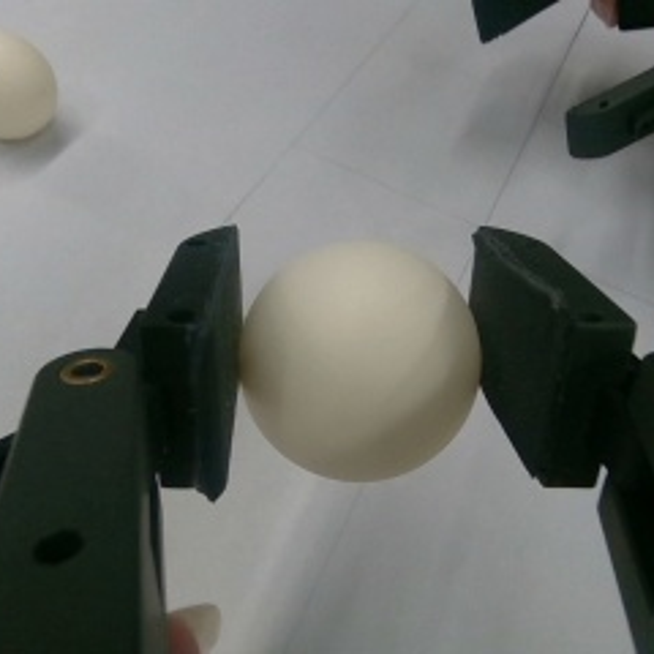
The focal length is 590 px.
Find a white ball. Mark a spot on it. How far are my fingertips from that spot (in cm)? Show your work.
Where the fingertips would meet: at (344, 301), depth ≈ 10.8 cm
White ball: at (361, 336), depth ≈ 9.6 cm
Ahead = object depth - fingertip depth = 9.6 - 10.8 = -1.2 cm
Right of the fingertips ≈ 0.2 cm
Down from the fingertips ≈ 0.6 cm
Straight-line distance = sqrt(ahead^2 + right^2 + down^2) = sqrt((-1.2)^2 + 0.2^2 + 0.6^2) = 1.4 cm
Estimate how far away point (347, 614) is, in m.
0.16
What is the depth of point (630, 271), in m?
0.25
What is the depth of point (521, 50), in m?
0.34
